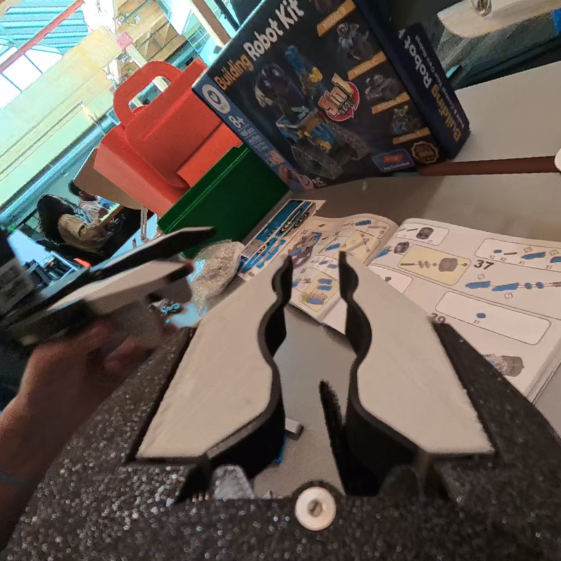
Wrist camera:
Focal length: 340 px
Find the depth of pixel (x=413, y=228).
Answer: 293 millimeters
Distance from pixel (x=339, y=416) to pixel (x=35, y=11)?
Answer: 6844 millimeters
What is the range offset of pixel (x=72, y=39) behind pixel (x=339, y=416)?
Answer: 5131 millimeters
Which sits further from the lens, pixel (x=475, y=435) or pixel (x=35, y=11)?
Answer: Pixel (x=35, y=11)
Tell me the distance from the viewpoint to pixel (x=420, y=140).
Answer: 356 millimeters
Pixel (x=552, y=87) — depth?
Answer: 317 millimeters
